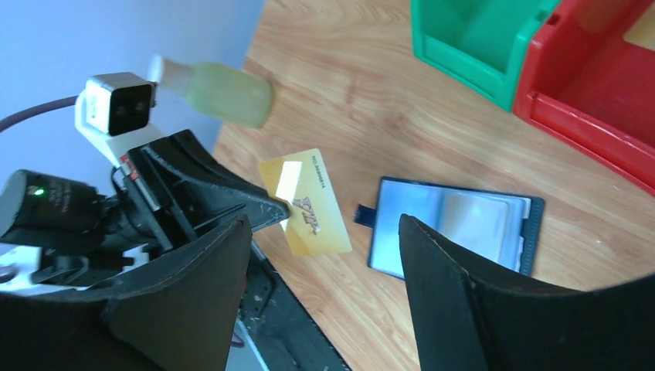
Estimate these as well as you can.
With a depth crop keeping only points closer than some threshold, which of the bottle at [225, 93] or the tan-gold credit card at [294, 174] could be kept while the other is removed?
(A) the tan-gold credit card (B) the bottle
(A)
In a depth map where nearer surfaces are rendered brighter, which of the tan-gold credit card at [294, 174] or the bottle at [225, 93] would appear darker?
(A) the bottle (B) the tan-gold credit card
(A)
